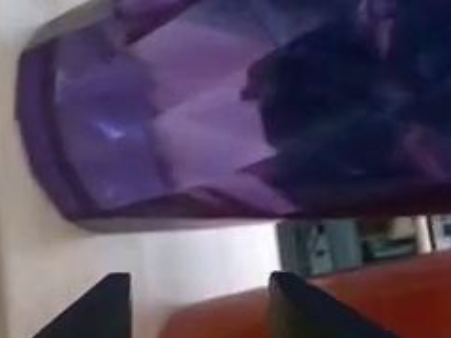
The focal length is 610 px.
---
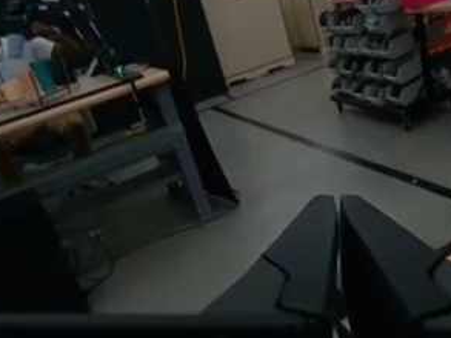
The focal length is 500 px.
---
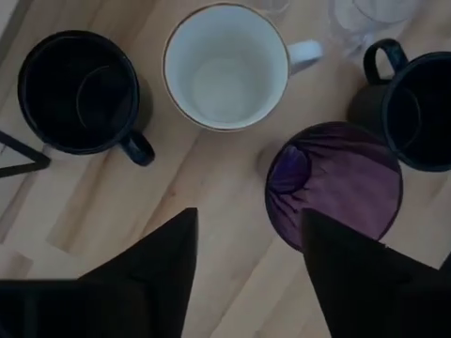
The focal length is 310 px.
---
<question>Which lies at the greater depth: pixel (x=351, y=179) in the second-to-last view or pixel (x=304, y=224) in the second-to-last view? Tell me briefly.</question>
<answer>Pixel (x=351, y=179) in the second-to-last view, I'd say.</answer>
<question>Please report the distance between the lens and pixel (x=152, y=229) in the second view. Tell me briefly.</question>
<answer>Around 266.9 centimetres.</answer>
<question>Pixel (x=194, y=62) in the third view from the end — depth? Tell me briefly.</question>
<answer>Roughly 14.0 centimetres.</answer>
